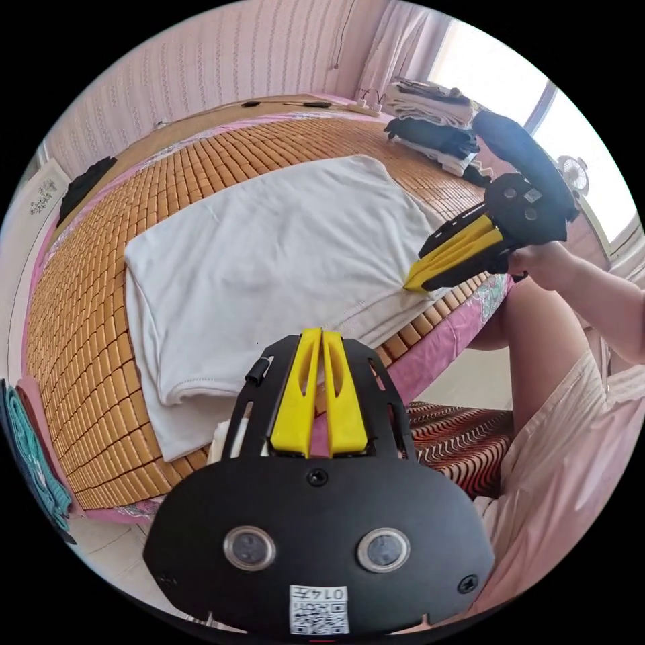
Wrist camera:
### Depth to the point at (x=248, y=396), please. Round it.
Approx. 8 cm

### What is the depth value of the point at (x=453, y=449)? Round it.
Approx. 26 cm

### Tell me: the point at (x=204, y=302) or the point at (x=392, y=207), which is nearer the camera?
The point at (x=204, y=302)

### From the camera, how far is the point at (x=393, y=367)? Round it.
Approx. 22 cm

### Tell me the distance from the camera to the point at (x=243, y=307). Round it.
Approx. 21 cm

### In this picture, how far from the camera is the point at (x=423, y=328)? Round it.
Approx. 24 cm

